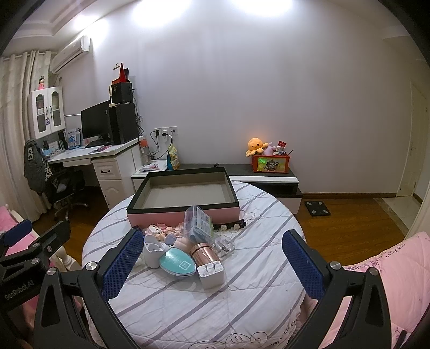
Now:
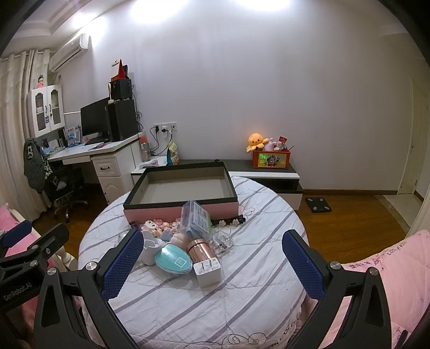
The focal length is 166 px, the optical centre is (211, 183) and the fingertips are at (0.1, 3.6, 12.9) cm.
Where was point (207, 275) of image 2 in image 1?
[210, 277]
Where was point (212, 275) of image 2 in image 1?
[215, 277]
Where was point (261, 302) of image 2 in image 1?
[263, 302]
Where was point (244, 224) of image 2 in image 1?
[245, 228]
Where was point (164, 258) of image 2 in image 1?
[168, 261]
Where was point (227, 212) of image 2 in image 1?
[228, 217]
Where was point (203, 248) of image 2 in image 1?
[206, 252]
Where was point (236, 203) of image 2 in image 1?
[237, 208]
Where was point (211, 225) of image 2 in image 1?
[213, 229]
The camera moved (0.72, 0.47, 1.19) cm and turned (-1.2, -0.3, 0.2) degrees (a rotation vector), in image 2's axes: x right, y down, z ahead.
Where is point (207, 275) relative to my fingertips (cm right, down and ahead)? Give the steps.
Match in image 1: (210, 277)
Lens distortion: too large to triangulate
Estimated depth ≈ 22.8 cm
Right of the camera ≈ -0.7 cm
Down from the camera ≈ 14.1 cm
Offset = (right, down, depth) - fingertips = (-0.7, 14.1, 22.8) - (0.1, 3.6, 12.9) = (-0.8, 10.5, 9.9) cm
If I closed now, would that point be between the fingertips? no
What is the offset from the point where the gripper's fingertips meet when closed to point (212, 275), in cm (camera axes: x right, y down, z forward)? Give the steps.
Match in image 1: (215, 277)
Lens distortion: too large to triangulate
Estimated depth ≈ 23.1 cm
Right of the camera ≈ 0.1 cm
Down from the camera ≈ 14.2 cm
Offset = (right, down, depth) - fingertips = (0.1, 14.2, 23.1) - (0.1, 3.6, 12.9) = (0.0, 10.6, 10.2) cm
If I closed now, would that point be between the fingertips? no
